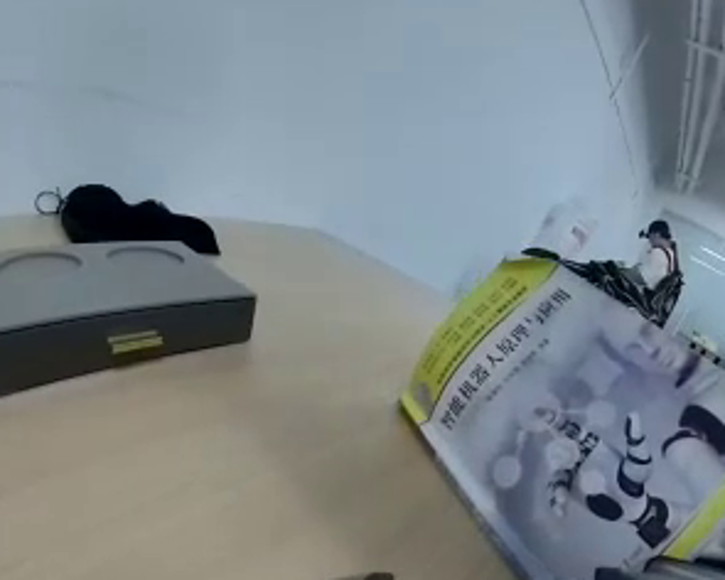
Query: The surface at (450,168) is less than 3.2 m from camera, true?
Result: Yes
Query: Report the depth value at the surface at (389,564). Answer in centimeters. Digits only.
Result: 17.0
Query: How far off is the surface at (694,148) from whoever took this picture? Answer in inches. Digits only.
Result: 120.4
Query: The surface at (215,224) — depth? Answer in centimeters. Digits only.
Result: 85.0
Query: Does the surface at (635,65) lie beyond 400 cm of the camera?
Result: No
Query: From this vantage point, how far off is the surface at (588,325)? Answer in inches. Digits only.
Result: 8.9
